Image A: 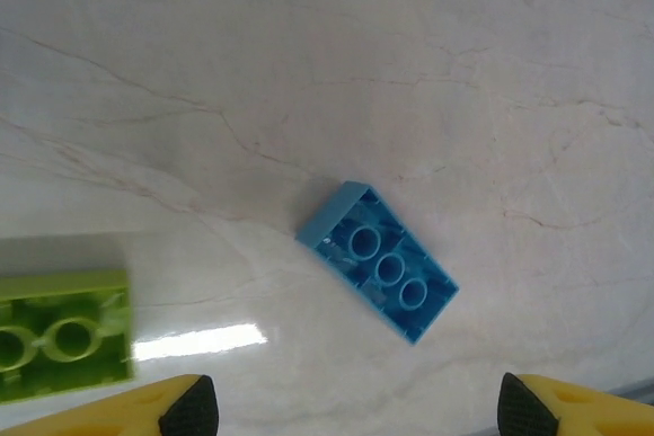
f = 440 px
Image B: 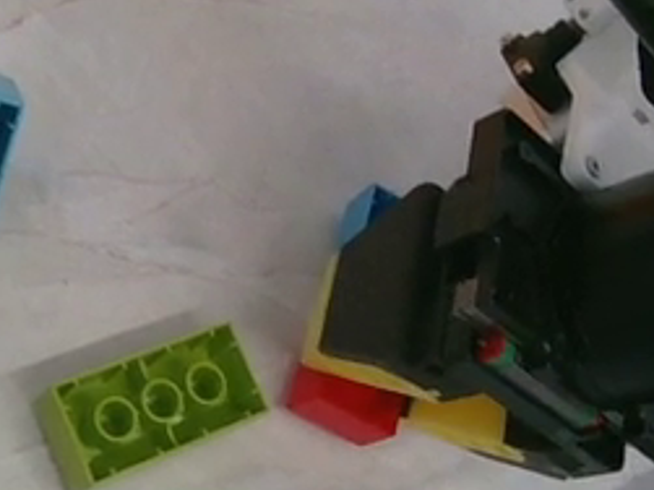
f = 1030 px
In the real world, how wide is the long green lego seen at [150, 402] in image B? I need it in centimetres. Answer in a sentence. That'd be about 3.2 cm.
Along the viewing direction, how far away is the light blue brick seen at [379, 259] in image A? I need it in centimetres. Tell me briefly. 16.6 cm from the camera.
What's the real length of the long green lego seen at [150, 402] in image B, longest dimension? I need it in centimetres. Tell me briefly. Maybe 6.7 cm.
